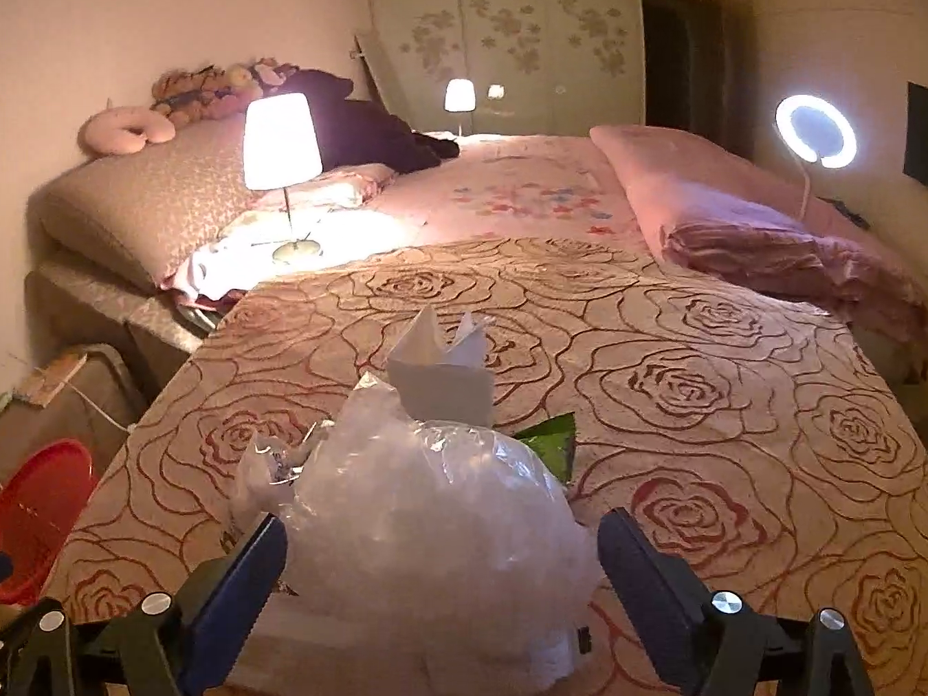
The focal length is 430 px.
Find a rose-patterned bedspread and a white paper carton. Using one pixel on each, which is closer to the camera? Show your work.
Rose-patterned bedspread: pixel (721, 393), depth ≈ 22.7 cm
White paper carton: pixel (442, 382), depth ≈ 17.2 cm
Depths: 17.2 < 22.7
Closer: white paper carton
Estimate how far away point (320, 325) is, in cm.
31.1
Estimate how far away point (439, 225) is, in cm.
86.8
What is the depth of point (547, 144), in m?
1.697
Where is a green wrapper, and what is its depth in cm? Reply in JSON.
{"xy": [549, 437], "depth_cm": 18.3}
